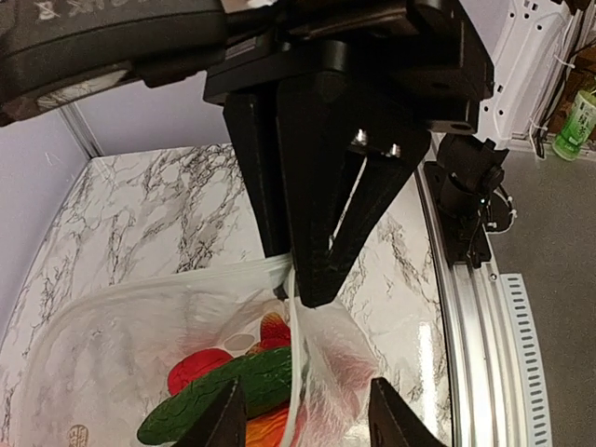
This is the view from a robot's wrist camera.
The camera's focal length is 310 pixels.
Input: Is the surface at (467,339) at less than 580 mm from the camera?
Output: yes
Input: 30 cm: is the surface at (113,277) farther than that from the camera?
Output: yes
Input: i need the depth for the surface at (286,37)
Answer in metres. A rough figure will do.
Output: 0.08 m
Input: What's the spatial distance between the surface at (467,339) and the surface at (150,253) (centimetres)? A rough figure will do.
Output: 46 cm
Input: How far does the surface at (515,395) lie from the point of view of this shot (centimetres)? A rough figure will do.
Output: 28 cm
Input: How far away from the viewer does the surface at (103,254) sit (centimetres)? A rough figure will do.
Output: 45 cm
